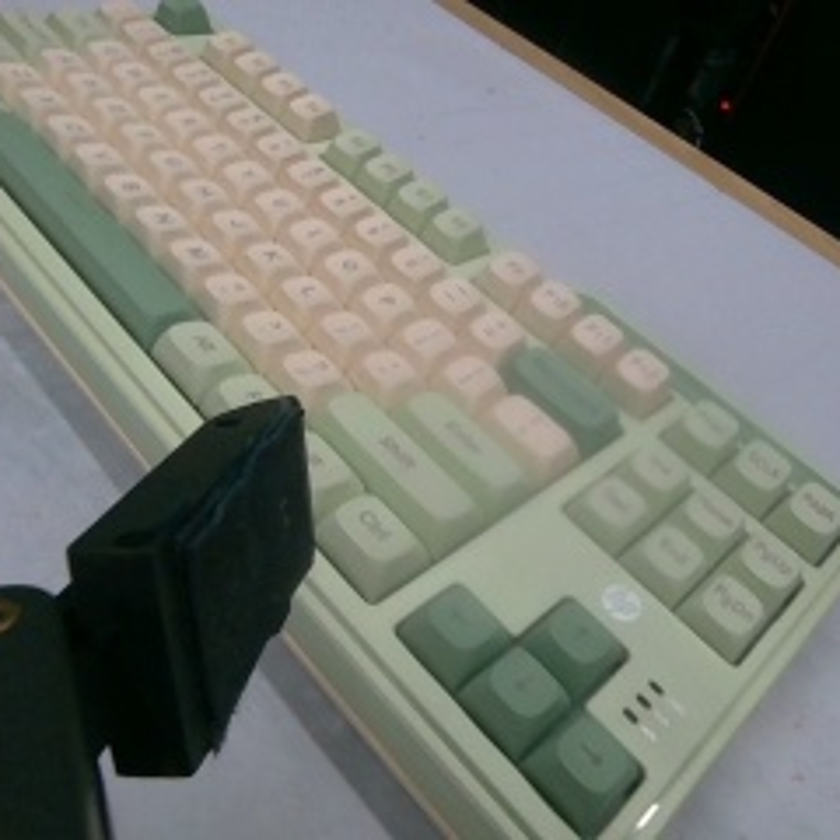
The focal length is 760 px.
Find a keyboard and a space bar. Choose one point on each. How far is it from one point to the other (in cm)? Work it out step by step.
Keyboard: pixel (582, 568), depth: about 18.9 cm
Space bar: pixel (145, 302), depth: about 20.3 cm
Difference across the image: about 13.4 cm
Depth difference = 20.3 - 18.9 = 1.4 cm
Straight-line distance = sqrt(difference across the image^2 + depth difference^2) = sqrt(13.4^2 + 1.4^2) = 13.5 cm
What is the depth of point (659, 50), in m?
1.70
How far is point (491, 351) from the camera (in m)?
0.23
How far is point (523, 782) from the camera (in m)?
0.15
